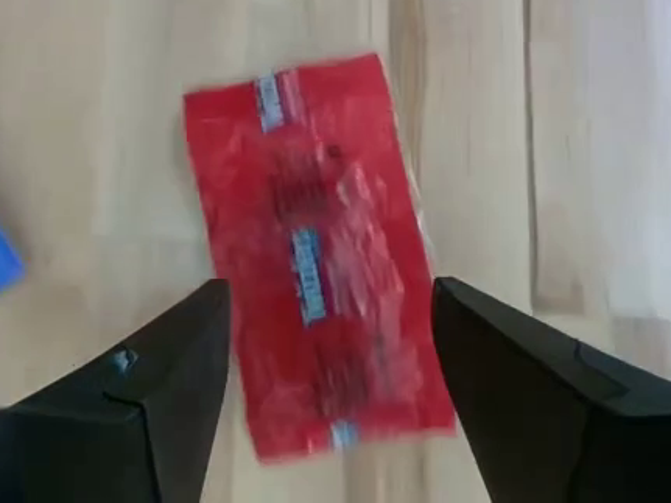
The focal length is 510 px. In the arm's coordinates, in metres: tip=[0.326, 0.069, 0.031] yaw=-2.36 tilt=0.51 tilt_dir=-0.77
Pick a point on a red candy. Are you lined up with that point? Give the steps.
Red candy: at (315, 254)
Where the gripper would land: (335, 304)
Gap right in the picture ≈ -0.006 m
Gap up in the picture ≈ 0.014 m
Picture right, in the arm's axes = (cos(yaw), sin(yaw)) = (cos(-2.36), sin(-2.36)) = (-0.710, -0.704)
Picture up, in the arm's axes = (-sin(yaw), cos(yaw)) = (0.704, -0.710)
Move = gap right × picture right + gap up × picture up = -0.006 × (-0.710, -0.704) + 0.014 × (0.704, -0.710) = (0.014, -0.006) m
New position = tip + move = (0.326, 0.069) + (0.014, -0.006) = (0.340, 0.063) m
Length of the move = √(0.014² + (-0.006)²) = 0.015 m
Lined up (within 0.02 m)? 0.015 < 0.02, so yes
